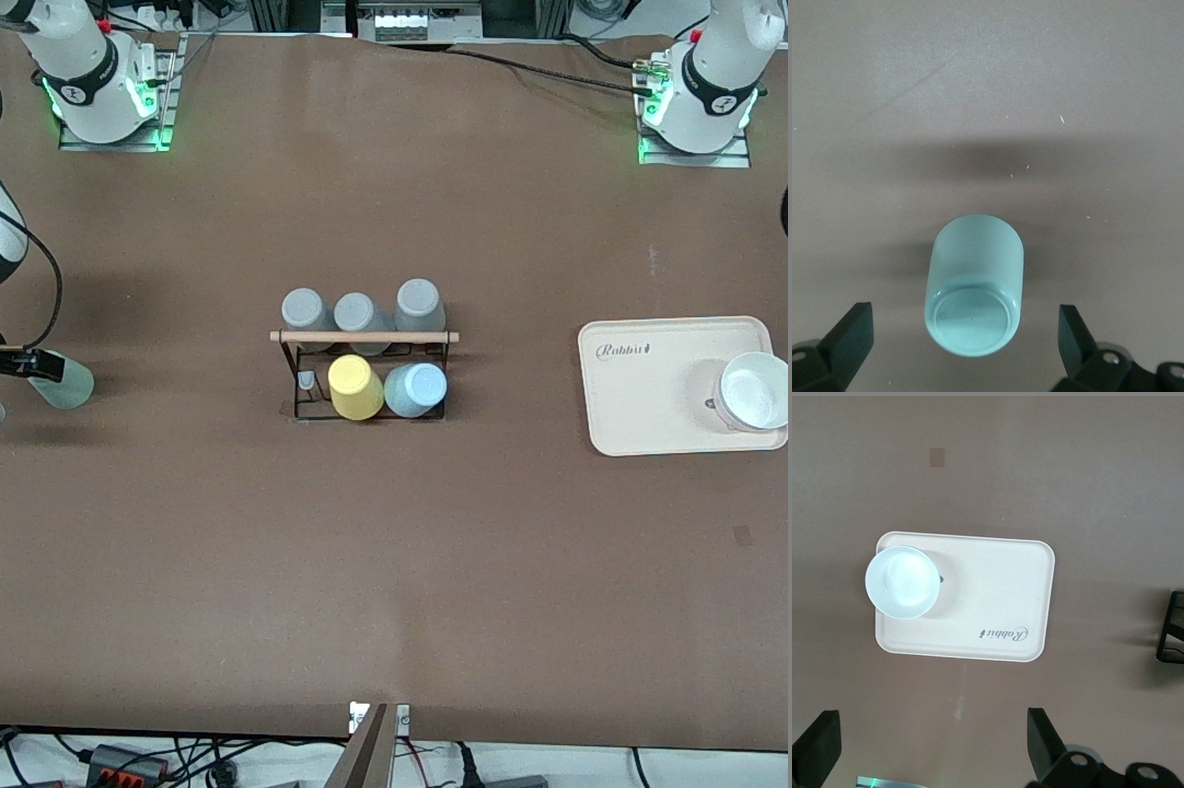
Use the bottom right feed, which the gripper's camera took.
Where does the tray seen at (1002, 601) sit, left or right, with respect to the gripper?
right

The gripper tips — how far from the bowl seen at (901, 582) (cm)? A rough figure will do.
40 centimeters

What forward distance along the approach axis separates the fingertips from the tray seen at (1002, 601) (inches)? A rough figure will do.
16 inches

